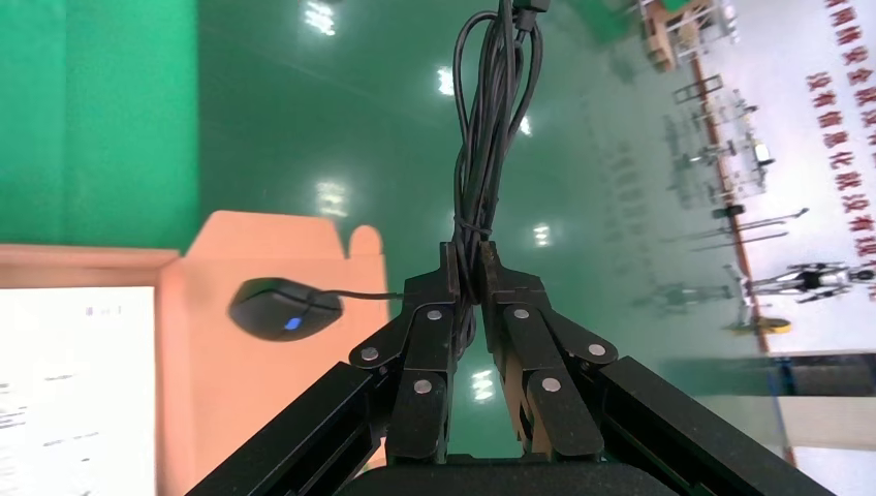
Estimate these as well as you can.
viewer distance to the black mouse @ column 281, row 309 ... 17.0 inches
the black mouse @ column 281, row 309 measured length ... 4.3 inches
